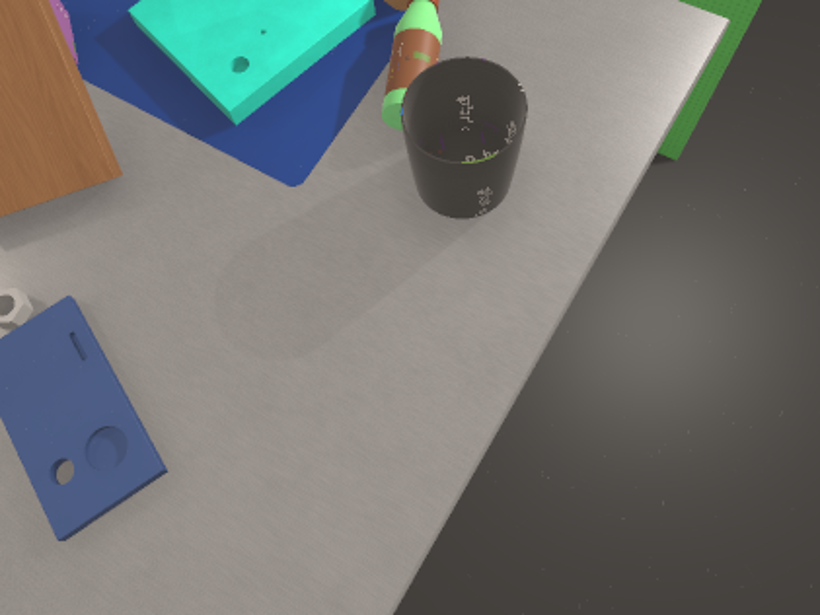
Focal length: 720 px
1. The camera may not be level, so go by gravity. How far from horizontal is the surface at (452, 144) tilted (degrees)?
0°.
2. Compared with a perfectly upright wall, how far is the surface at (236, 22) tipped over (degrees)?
90°.
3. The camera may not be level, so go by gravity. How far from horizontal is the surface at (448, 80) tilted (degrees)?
88°.
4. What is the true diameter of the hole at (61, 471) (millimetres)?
22 mm.
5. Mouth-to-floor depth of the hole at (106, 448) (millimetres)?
6 mm.
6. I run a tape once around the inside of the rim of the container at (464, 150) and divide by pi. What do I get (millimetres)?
94 mm.
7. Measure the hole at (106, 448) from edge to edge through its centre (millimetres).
37 mm.
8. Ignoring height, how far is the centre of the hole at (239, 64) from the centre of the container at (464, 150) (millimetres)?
242 mm.
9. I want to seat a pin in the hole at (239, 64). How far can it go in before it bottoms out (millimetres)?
12 mm.
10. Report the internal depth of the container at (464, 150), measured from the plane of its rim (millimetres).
93 mm.
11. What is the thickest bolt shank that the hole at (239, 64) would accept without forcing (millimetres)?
19 mm.
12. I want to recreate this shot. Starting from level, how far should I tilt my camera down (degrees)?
70°.
